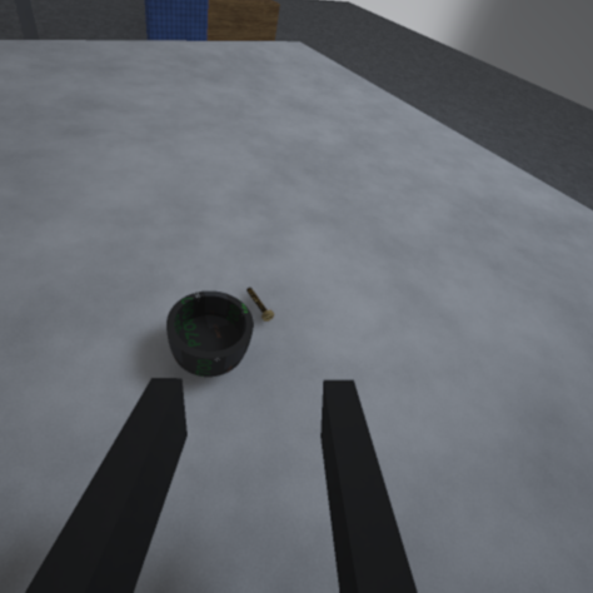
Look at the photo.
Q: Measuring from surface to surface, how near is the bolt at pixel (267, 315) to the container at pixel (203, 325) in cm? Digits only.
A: 1.4
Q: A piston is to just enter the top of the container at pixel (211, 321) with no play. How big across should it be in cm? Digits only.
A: 3.6
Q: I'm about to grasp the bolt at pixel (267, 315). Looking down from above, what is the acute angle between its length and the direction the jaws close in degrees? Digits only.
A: 57
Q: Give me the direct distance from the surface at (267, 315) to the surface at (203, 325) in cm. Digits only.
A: 3.7
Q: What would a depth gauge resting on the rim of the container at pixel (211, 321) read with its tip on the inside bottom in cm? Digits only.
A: 1.5
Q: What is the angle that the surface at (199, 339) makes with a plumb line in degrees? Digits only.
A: 90
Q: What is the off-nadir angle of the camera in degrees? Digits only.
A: 45
